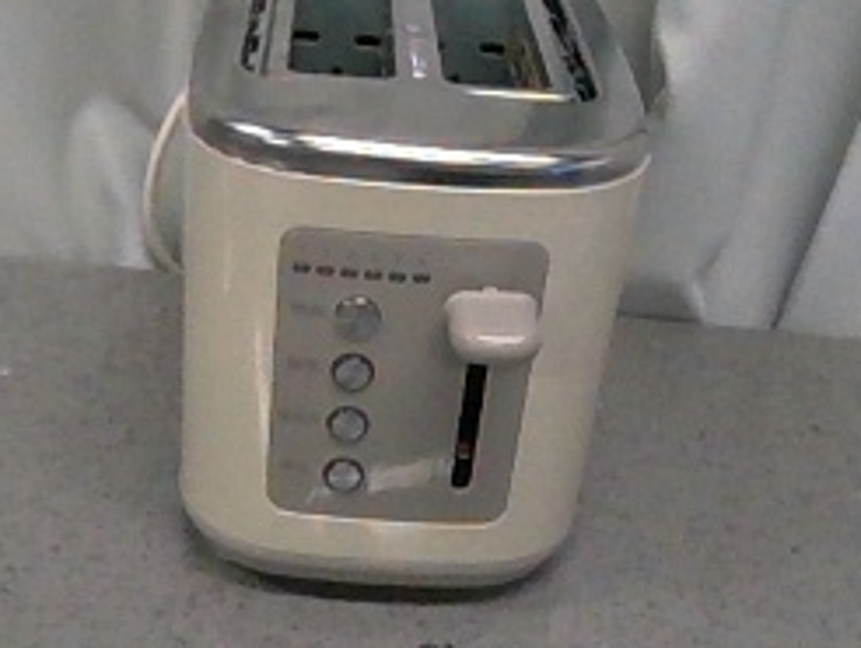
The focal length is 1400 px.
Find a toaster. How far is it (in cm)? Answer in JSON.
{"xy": [421, 138], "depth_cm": 42.1}
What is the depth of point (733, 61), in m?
0.624
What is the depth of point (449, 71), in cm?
57.2
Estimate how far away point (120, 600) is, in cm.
51.5
